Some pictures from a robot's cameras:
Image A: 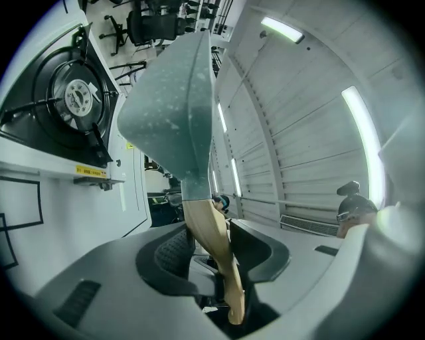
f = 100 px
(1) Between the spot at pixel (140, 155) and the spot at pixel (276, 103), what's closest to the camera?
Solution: The spot at pixel (140, 155)
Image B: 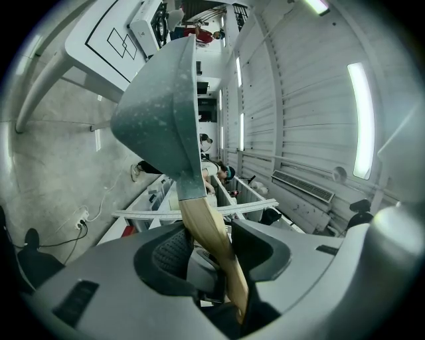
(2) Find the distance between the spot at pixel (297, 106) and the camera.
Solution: About 1.36 metres
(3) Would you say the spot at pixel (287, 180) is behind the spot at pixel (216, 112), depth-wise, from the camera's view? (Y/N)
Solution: N
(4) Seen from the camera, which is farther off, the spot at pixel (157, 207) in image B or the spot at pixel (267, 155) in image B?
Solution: The spot at pixel (267, 155) in image B
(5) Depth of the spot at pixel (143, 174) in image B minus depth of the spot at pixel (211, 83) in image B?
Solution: About -2.57 metres
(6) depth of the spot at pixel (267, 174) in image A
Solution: About 2.26 metres
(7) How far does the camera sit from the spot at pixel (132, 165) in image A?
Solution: About 0.41 metres
